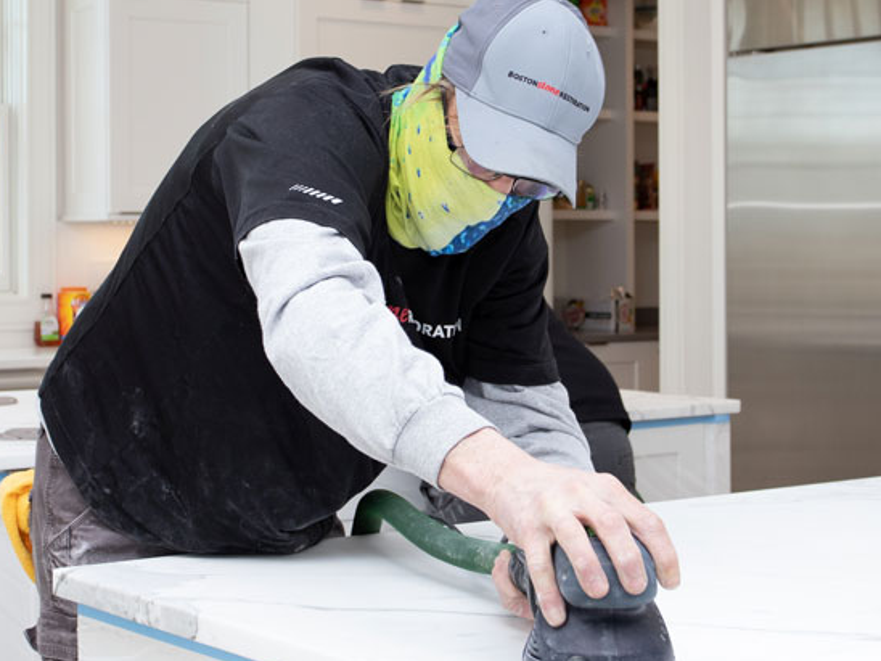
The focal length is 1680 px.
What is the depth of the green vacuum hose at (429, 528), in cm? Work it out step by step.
Edge pixels: (358, 500), (509, 547)
True span ≈ 12.9 cm
Span in the image = √((509 − 358)² + (547 − 500)²) = 158 px
Distance from the camera = focal length × true span / span in the image = 1680 × 12.9 / 158 = 137.2 cm
